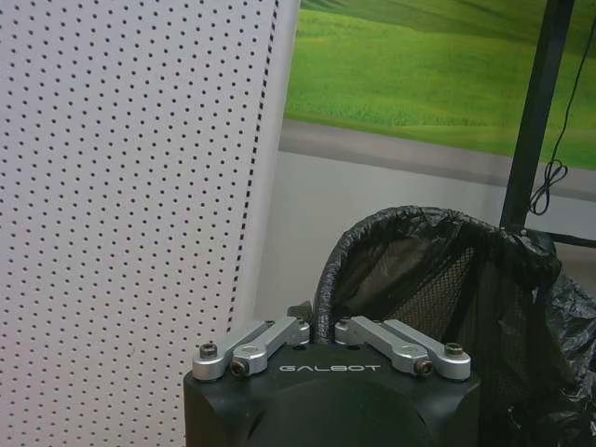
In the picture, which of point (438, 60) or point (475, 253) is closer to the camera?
point (475, 253)

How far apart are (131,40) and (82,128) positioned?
0.395 ft

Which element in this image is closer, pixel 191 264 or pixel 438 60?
pixel 191 264

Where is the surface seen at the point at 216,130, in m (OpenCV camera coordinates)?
(-0.102, -0.121, 0.449)

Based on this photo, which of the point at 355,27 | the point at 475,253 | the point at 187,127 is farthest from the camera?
the point at 355,27

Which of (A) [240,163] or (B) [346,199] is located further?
(B) [346,199]

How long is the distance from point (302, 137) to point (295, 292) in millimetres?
423

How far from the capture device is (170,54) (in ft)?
1.43

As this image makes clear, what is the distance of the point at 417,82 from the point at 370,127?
174mm

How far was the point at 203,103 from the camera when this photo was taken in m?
0.44

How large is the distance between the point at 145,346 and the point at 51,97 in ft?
1.07

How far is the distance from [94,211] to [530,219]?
3.568ft

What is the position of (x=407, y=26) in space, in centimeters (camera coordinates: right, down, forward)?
(28.3, -53.4, 95.7)

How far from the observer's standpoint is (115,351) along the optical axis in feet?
1.54

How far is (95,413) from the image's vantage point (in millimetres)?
477

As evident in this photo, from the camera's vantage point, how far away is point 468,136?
1001 mm

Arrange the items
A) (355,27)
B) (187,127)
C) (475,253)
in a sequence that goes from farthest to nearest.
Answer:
(355,27)
(187,127)
(475,253)

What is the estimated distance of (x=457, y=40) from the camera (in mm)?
970

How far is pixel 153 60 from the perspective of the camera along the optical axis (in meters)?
0.43

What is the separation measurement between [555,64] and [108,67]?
0.94m

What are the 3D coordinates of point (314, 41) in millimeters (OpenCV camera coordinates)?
(37, -488, 945)

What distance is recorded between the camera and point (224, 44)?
1.439ft

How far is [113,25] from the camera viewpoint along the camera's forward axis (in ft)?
1.40
